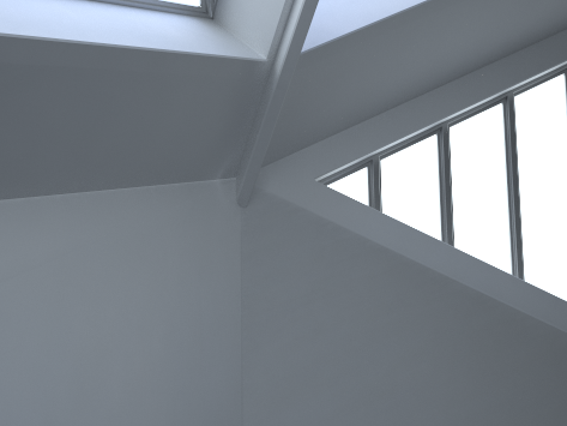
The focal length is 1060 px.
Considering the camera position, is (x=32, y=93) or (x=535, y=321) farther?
(x=535, y=321)

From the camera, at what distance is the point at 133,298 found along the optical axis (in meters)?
12.9

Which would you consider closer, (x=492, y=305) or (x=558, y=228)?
(x=492, y=305)

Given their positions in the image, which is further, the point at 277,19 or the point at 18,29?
the point at 277,19

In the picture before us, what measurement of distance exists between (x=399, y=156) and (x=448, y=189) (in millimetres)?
965

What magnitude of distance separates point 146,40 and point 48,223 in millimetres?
2311

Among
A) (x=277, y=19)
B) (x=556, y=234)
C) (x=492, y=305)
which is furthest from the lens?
(x=556, y=234)

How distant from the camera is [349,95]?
52.6ft

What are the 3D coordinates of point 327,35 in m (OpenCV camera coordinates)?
(0.60, -2.41, 14.88)

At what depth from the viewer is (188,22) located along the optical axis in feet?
44.7

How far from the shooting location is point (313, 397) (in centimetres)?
1532

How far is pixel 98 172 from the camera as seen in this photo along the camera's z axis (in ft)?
41.0

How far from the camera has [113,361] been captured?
1230cm

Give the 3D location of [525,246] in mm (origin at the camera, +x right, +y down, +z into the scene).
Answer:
(4038, 574, 18013)

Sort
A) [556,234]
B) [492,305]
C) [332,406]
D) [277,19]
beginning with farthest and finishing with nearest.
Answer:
[556,234] → [492,305] → [332,406] → [277,19]

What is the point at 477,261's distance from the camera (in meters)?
16.9

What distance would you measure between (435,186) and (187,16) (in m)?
5.72

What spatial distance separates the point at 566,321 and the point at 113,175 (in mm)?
8195

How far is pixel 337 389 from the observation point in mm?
15485

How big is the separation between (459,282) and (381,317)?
149cm

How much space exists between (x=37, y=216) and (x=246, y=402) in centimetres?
475

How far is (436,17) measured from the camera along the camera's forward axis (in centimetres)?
1599

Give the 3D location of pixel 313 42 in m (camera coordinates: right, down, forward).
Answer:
(0.40, -2.30, 14.75)
